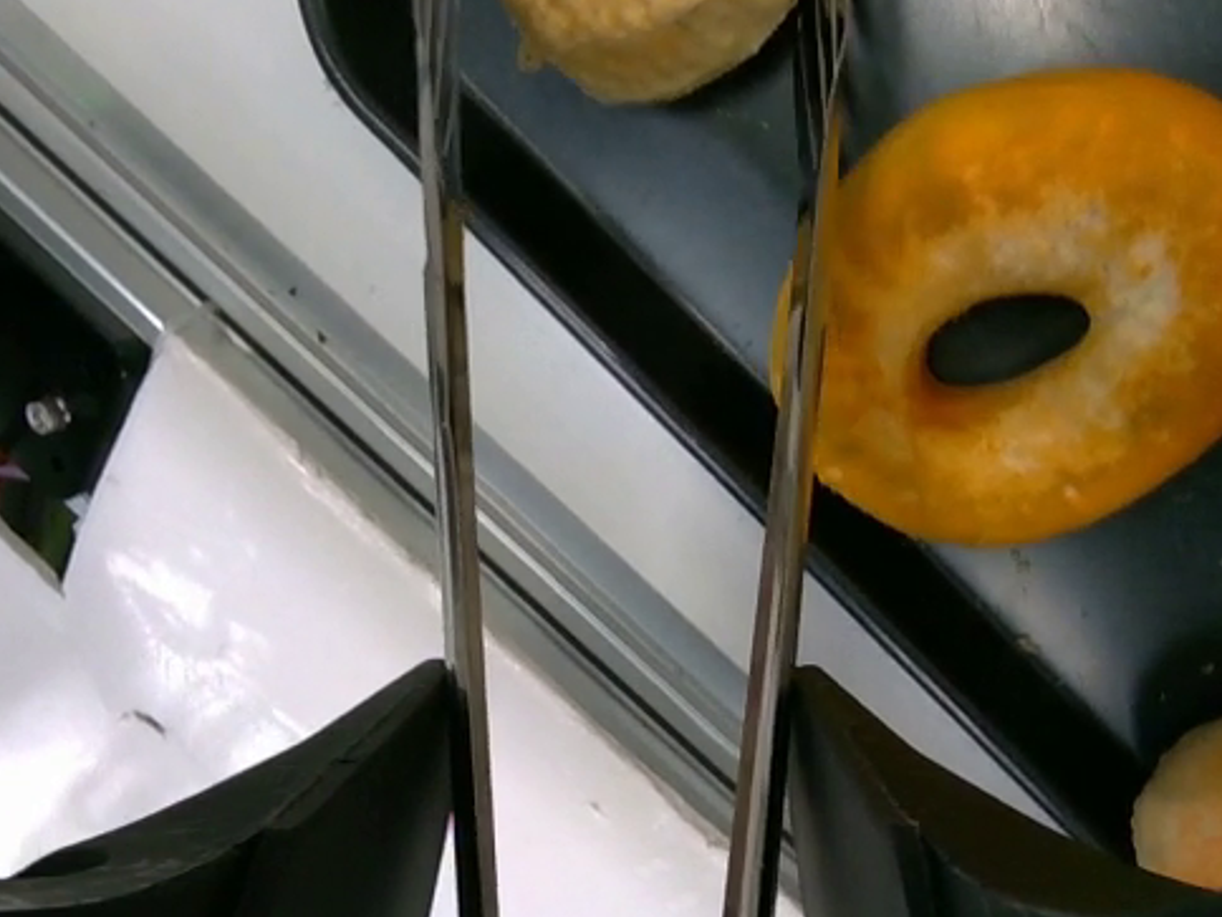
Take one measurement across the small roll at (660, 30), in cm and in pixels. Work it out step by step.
Actual size ≈ 5.0 cm
Edges: (518, 30), (776, 30)
Size in pixels = 776 - 518 = 258 px
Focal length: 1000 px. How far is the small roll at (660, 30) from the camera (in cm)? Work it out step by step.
Depth = focal length * actual size / size in pixels = 1000 * 5.0 / 258 = 19.4 cm
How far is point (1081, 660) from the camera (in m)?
0.24
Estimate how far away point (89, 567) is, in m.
0.34
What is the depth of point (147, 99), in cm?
26.9
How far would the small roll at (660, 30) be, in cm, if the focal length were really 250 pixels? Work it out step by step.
Depth = focal length * actual size / size in pixels = 250 * 5.0 / 258 = 4.8 cm
